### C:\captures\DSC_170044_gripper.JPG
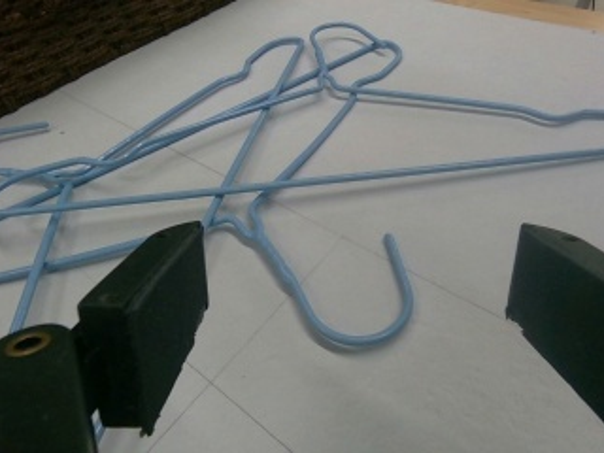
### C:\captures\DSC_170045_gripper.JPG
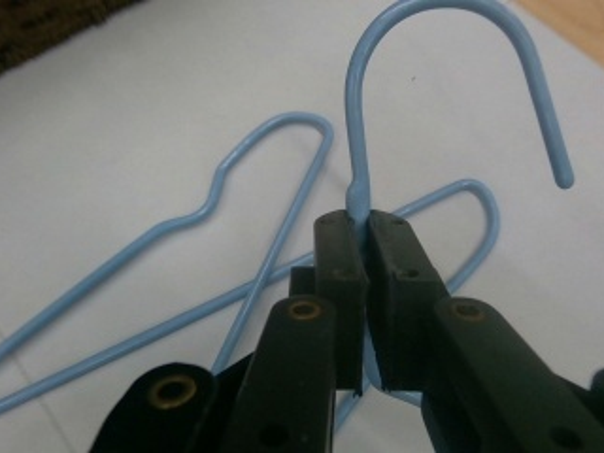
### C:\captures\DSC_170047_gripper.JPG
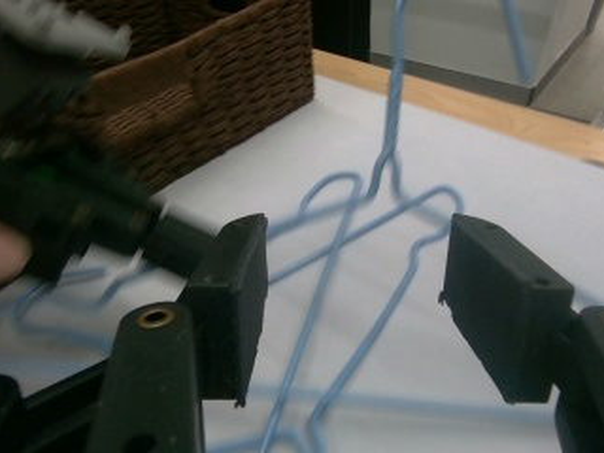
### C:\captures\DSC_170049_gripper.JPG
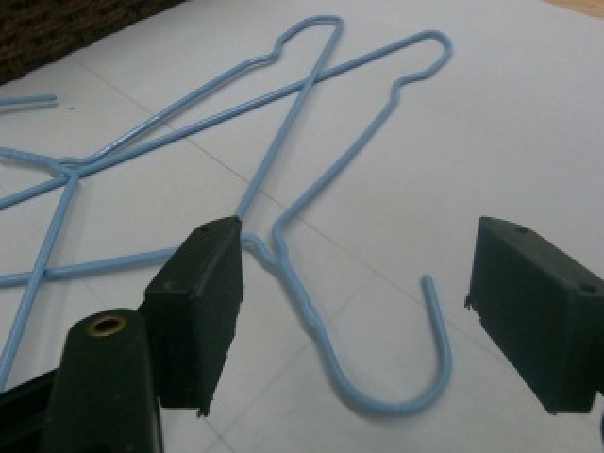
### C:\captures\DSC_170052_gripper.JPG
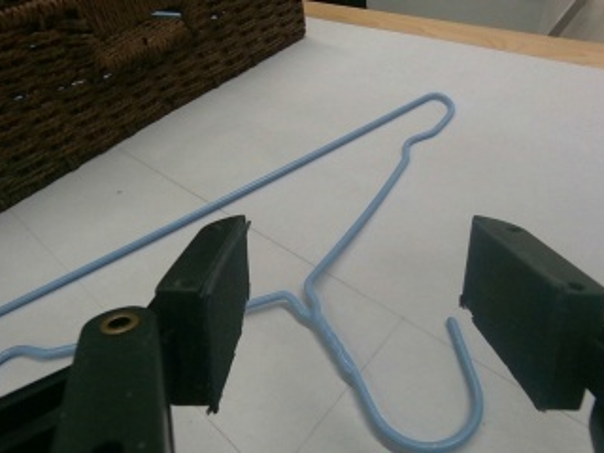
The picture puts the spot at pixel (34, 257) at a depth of 27.1cm.
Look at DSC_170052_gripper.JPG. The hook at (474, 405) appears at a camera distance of 16.5cm.
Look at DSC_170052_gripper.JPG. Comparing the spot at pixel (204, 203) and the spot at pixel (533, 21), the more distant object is the spot at pixel (533, 21).
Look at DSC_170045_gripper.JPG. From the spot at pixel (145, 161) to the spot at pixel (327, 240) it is 13.0cm.
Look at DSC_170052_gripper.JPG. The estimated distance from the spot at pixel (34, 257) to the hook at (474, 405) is 27.1cm.
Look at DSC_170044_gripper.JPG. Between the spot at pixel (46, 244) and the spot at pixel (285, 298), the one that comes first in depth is the spot at pixel (285, 298).
